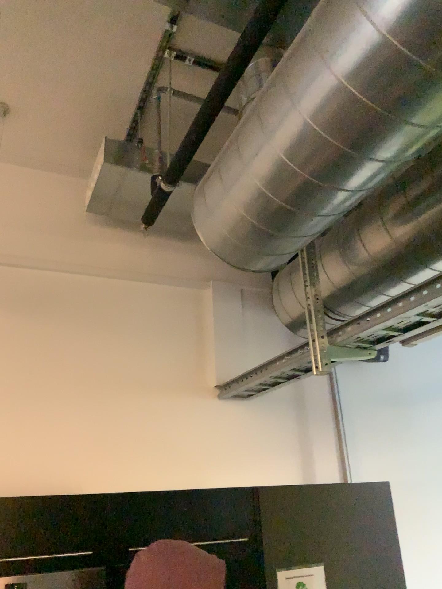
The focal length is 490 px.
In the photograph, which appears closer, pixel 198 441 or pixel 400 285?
pixel 400 285

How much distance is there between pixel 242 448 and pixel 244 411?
0.19 meters

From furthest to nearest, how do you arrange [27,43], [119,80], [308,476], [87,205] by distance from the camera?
[308,476]
[87,205]
[119,80]
[27,43]

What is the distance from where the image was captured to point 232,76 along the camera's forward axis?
1305 mm

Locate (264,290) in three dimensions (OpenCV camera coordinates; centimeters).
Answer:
(28, 1, 305)

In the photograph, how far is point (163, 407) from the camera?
8.30 feet

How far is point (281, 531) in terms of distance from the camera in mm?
1910

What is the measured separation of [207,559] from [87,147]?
2.04m

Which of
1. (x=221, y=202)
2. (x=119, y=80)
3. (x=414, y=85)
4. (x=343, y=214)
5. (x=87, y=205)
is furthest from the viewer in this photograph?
(x=87, y=205)

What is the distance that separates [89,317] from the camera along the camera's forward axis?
8.38 ft

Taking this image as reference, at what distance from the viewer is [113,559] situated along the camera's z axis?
1646mm

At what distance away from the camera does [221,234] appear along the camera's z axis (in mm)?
1479

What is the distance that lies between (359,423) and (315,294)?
131cm

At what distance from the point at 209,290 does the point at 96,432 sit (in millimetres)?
1015

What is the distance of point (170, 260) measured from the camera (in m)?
2.88

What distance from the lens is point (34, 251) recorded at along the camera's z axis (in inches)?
100

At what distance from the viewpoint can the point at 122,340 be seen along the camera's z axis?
8.45 ft

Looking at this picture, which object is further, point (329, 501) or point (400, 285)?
point (329, 501)

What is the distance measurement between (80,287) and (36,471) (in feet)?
3.01

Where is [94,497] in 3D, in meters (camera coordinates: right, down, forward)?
(-0.43, 0.72, 1.70)

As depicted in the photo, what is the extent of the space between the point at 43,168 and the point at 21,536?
187cm

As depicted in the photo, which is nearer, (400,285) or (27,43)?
(400,285)

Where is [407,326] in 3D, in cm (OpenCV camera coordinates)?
(63, 13, 166)
